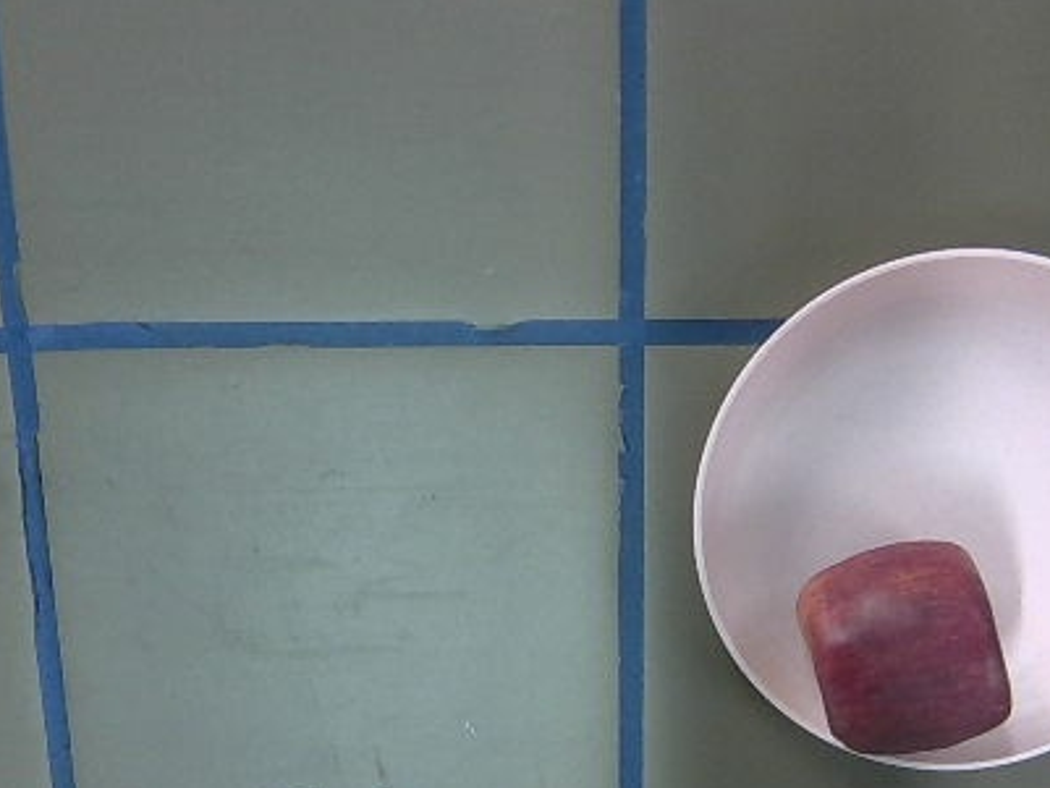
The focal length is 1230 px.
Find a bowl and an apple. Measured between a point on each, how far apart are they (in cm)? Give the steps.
Bowl: pixel (980, 399), depth ≈ 46.6 cm
Apple: pixel (899, 621), depth ≈ 41.2 cm
Gap across the image ≈ 9.2 cm
Depth gap = 46.6 - 41.2 = 5.4 cm
Straight-line distance = √(gap across the image² + depth gap²) = √(9.2² + 5.4²) = 10.7 cm
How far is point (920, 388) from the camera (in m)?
0.465
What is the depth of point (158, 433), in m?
0.479
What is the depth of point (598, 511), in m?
0.483
